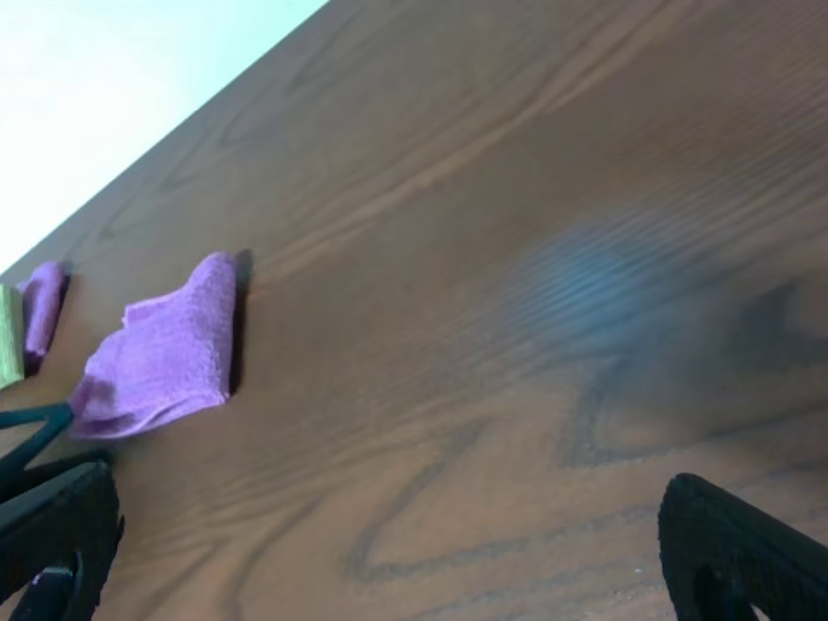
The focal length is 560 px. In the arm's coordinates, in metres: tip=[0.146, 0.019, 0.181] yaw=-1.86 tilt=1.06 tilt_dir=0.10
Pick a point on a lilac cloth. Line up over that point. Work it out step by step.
Lilac cloth: at (154, 380)
Going straight down, the gripper lands at: (645, 577)
Error right in the image ~ -0.314 m
Error up in the image ~ 0.144 m
Image right, in the arm's axes = (cos(yaw), sin(yaw)) = (cos(-1.86), sin(-1.86)) = (-0.285, -0.958)
Image up, in the arm's axes = (-sin(yaw), cos(yaw)) = (0.958, -0.285)
Move = error right * image right + error up * image up = -0.314 * (-0.285, -0.958) + 0.144 * (0.958, -0.285) = (0.227, 0.260) m
Goal = tip + move = (0.146, 0.019) + (0.227, 0.260) = (0.373, 0.279) m
Length of the move = sqrt(0.227**2 + 0.260**2) = 0.345 m
Lined up already (within 0.02 m)? 0.345 >= 0.02, so no
